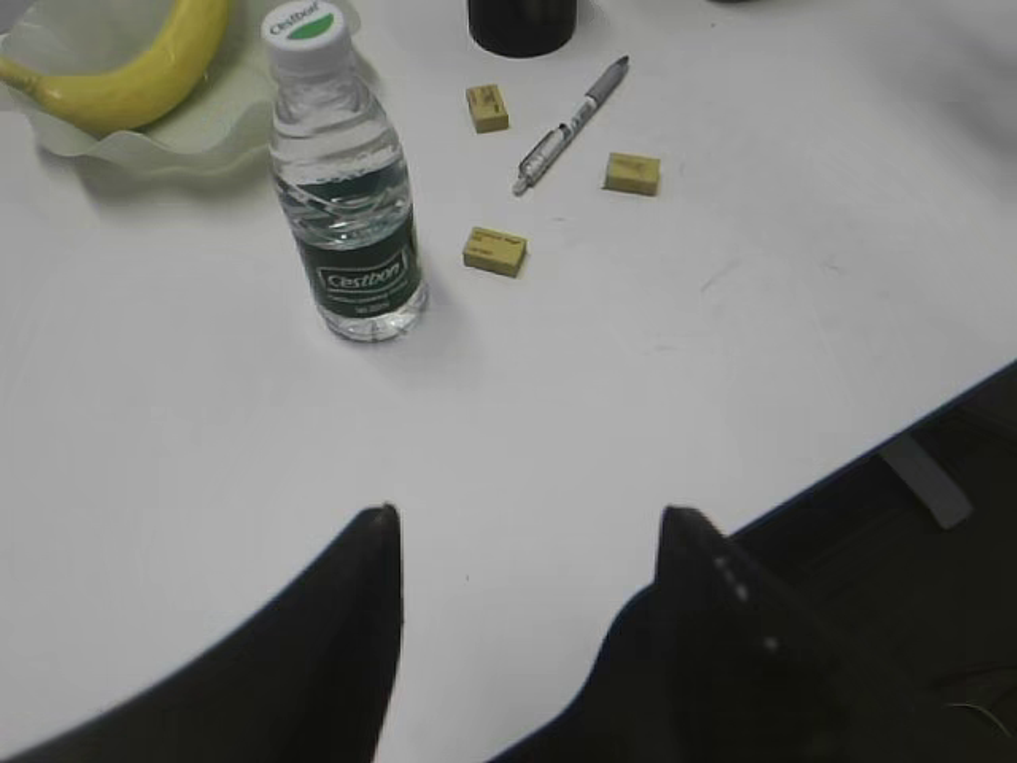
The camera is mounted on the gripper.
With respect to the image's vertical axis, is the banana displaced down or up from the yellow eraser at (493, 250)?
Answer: Up
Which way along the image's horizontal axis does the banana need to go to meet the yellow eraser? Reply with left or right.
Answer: Right
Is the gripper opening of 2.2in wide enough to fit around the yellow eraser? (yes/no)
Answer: Yes
